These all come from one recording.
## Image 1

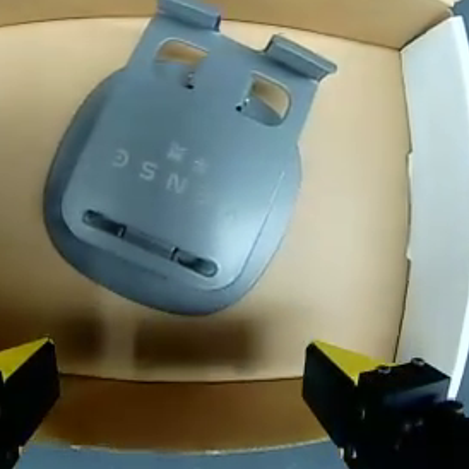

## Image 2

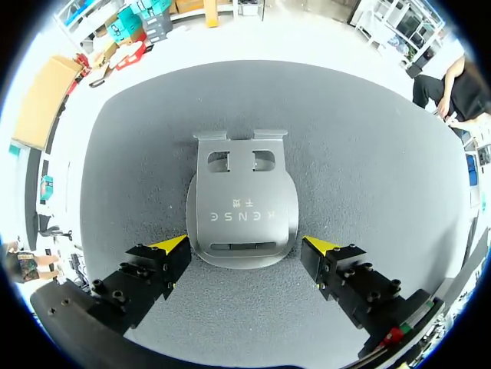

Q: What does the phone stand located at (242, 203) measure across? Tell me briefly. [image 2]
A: The real width of the phone stand located at (242, 203) is roughly 83 millimetres.
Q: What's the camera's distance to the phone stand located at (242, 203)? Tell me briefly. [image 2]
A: The camera sees the phone stand located at (242, 203) at a depth of 99 millimetres.
